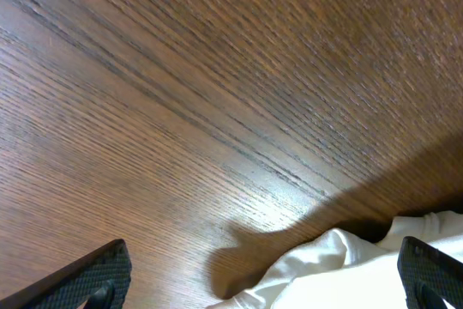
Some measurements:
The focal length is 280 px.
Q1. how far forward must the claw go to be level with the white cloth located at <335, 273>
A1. ~2.9 centimetres.

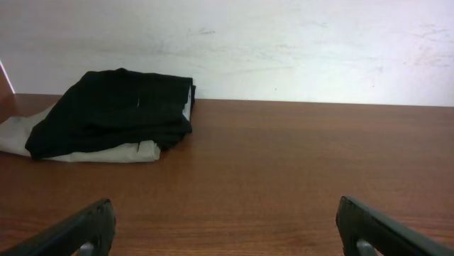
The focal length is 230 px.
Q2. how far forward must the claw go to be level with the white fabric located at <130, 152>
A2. ~24.4 centimetres.

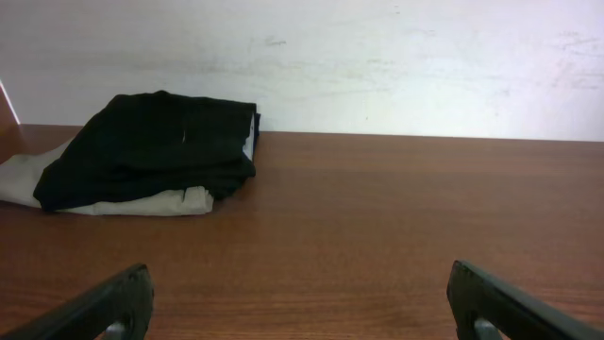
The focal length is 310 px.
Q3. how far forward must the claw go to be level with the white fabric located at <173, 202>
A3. ~24.4 centimetres.

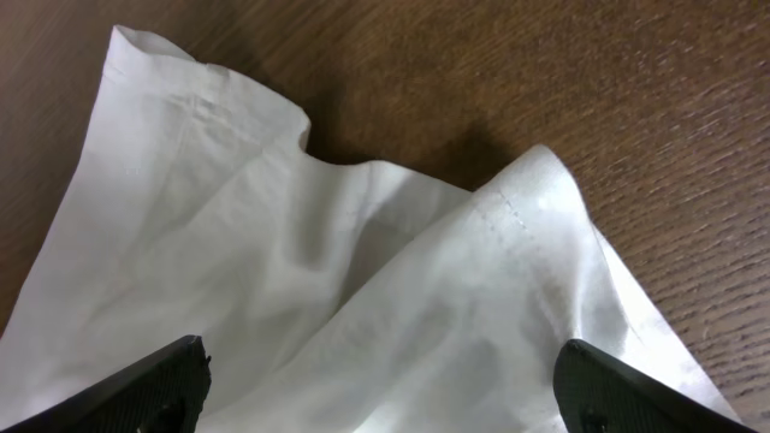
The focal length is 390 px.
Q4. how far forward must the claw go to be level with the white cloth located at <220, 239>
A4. ~6.5 centimetres.

